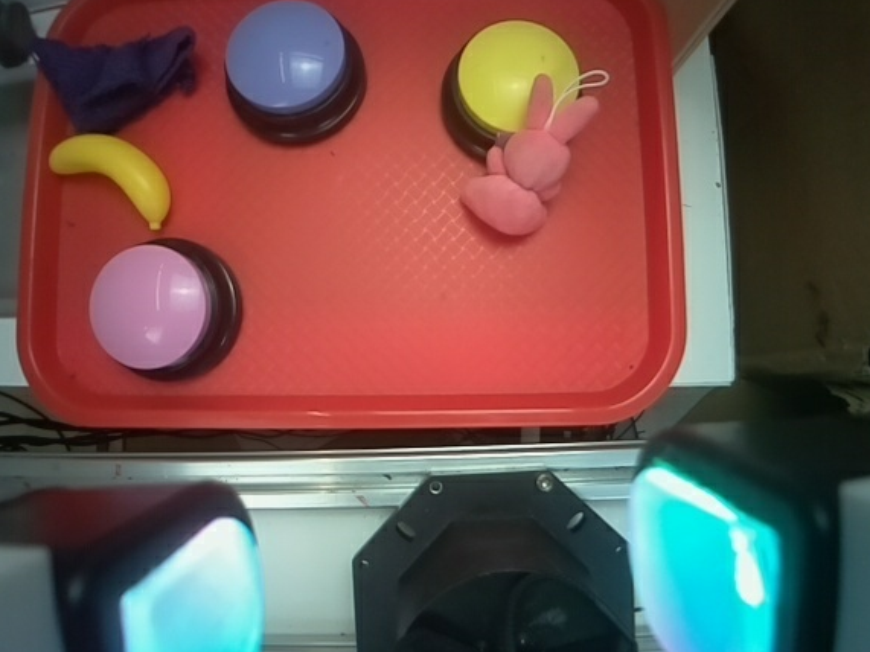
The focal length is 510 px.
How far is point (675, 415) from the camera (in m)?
0.318
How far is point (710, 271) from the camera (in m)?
0.316
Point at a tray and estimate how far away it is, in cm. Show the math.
Location: (396, 316)
Endpoints: (26, 193), (677, 193)
Apparent size = 677 - 26 = 651 px
Actual size: about 40.6 cm
Distance = focal length * actual size / apparent size = 510 * 40.6 / 651 = 31.8 cm
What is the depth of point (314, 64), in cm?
28.8
